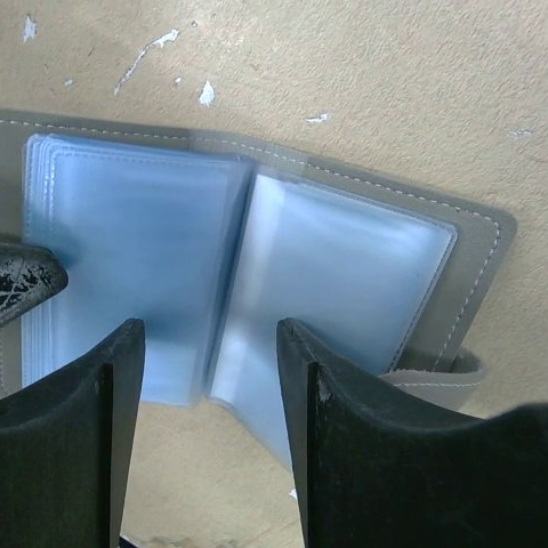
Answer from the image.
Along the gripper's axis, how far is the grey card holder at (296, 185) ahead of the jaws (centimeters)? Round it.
about 3 cm

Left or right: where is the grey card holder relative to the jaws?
right

